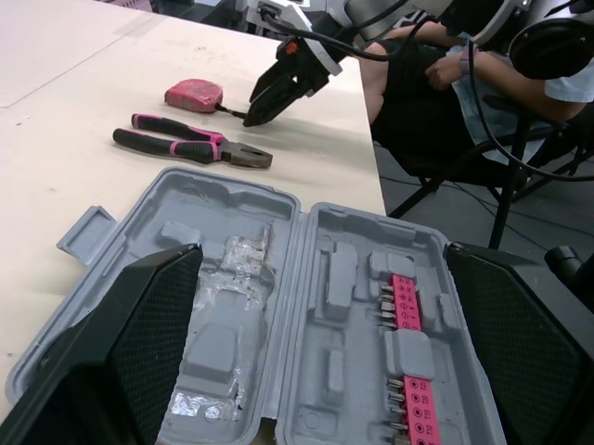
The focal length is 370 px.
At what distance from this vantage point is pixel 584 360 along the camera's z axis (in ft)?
0.182

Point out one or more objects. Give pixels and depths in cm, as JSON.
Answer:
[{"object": "seated person", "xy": [483, 74], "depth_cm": 89.7}]

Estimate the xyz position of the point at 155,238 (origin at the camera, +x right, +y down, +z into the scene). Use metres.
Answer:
(-0.097, 0.010, 0.256)

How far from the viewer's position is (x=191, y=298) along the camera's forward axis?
3.70 inches

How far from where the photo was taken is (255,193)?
0.302 meters

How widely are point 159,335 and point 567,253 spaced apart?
636 millimetres

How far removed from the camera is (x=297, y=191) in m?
0.351

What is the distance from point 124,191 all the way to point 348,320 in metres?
0.211

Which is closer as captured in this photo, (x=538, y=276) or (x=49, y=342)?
(x=538, y=276)

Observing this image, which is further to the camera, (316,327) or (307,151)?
(307,151)

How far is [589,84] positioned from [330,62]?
700 millimetres

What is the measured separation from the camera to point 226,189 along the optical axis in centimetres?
30.1

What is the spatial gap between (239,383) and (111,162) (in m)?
0.241

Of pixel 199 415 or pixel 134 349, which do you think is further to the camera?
pixel 199 415

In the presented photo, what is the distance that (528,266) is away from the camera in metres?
0.073

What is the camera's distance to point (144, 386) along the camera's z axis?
67 mm

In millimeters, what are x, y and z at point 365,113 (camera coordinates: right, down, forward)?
(102, -159, 526)

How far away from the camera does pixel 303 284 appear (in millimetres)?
241
